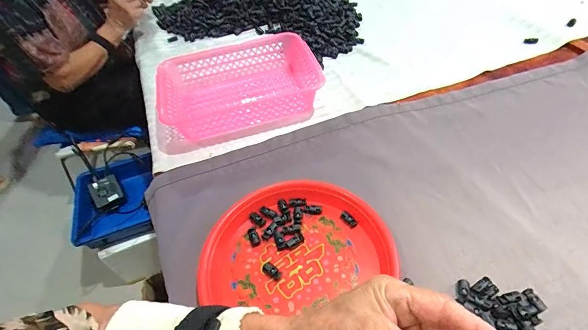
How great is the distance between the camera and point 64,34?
0.839 meters

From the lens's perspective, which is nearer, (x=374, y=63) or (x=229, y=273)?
(x=229, y=273)

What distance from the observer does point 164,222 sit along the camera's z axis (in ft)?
1.933

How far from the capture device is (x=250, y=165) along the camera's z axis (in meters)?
0.599

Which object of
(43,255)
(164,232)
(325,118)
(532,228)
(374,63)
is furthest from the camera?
(43,255)

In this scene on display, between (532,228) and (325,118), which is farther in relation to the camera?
(325,118)

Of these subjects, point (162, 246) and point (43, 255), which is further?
point (43, 255)

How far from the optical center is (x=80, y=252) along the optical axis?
52.06 inches

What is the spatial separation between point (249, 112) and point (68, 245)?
1127 millimetres

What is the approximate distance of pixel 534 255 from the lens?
17.52 inches

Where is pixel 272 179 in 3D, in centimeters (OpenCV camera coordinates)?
(-3.6, 2.4, 55.3)

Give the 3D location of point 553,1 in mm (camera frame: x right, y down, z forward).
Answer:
(670, -423, 861)

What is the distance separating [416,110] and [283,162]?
281 mm

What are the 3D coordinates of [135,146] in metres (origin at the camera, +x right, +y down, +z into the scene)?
(-0.492, -0.058, 1.037)

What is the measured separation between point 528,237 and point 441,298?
36.3 cm

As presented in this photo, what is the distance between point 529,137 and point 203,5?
920 millimetres

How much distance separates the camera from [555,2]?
854mm

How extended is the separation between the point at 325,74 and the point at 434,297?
62.3 cm

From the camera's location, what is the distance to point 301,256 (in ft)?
1.541

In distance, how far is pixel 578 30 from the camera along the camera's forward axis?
0.774m

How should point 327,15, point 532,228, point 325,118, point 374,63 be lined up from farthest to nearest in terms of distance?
point 327,15, point 374,63, point 325,118, point 532,228

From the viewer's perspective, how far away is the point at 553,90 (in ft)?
2.153

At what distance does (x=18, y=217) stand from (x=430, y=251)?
1.504m
